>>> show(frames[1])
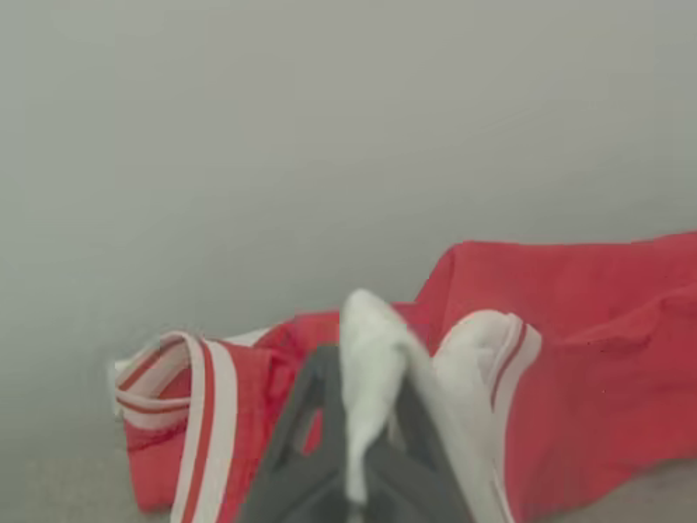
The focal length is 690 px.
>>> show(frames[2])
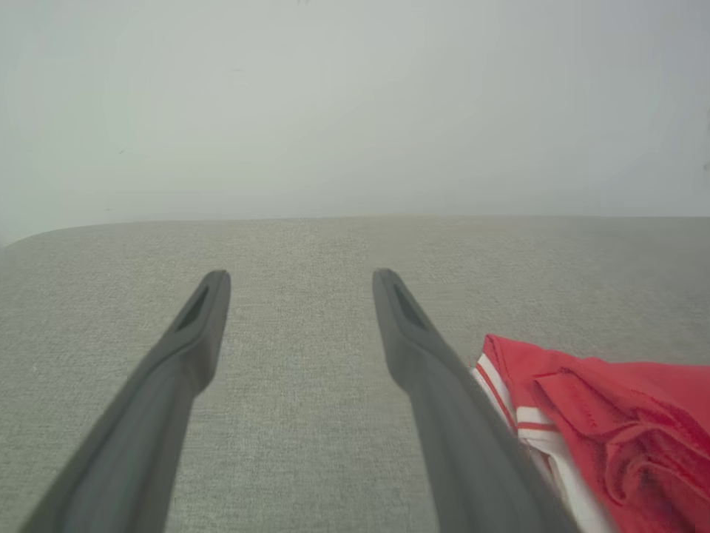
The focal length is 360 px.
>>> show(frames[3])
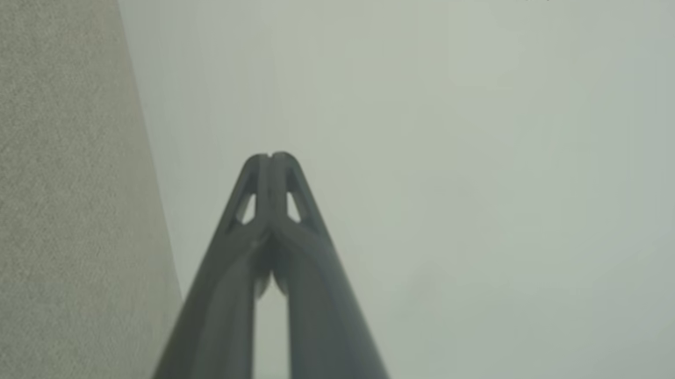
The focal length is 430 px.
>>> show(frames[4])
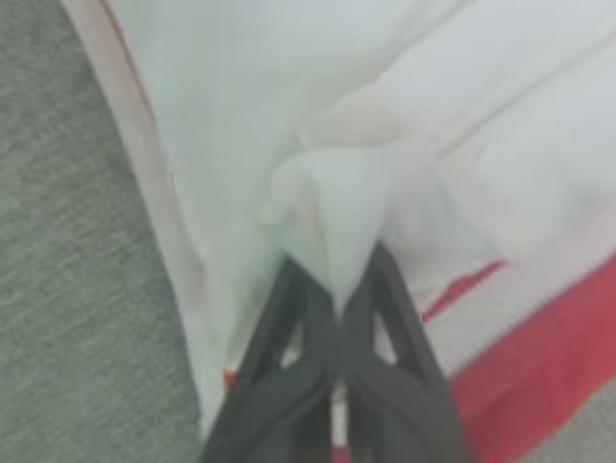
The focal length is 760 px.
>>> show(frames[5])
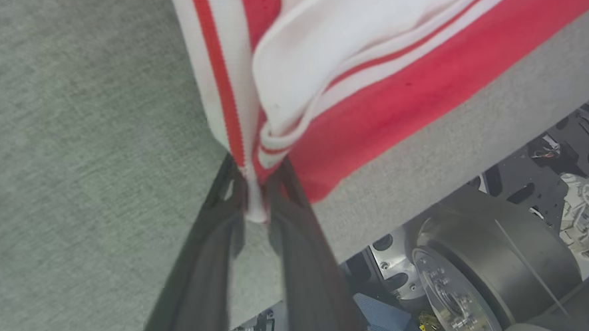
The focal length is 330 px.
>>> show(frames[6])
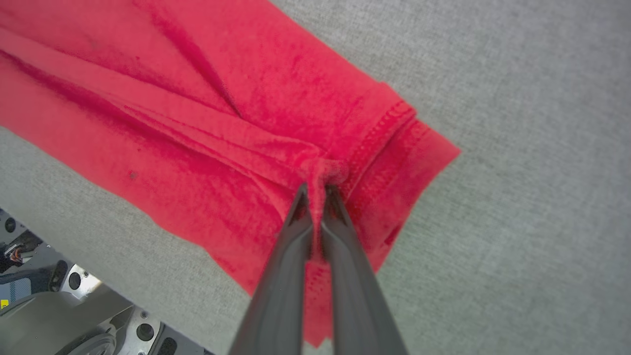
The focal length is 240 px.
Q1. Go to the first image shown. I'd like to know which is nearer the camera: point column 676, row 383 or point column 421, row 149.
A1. point column 676, row 383

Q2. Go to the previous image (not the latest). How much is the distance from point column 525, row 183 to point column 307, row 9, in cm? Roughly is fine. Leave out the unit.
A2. 61

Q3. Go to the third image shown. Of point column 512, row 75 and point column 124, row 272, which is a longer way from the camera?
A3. point column 512, row 75

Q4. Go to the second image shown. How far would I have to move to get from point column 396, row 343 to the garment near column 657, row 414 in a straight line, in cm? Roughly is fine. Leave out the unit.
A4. 16

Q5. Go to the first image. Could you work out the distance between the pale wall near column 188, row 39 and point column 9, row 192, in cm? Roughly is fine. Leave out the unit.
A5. 15

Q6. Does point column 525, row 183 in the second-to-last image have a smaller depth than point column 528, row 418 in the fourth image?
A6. no

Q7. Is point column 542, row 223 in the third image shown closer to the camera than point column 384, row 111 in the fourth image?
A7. no

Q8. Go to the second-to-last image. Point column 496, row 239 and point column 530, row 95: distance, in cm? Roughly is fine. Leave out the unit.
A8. 24

